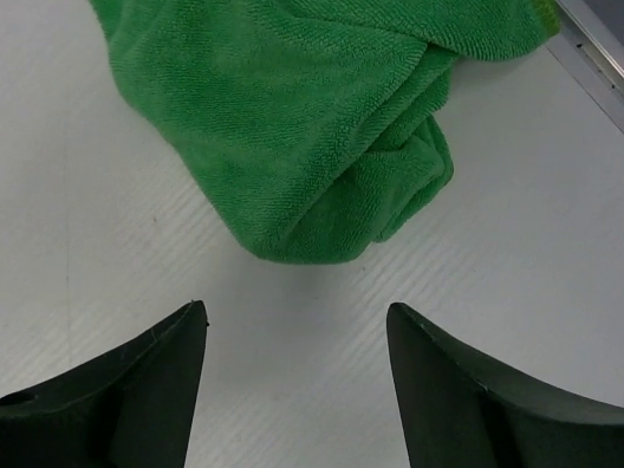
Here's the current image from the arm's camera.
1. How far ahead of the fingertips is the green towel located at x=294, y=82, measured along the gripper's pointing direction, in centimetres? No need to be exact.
8 centimetres.
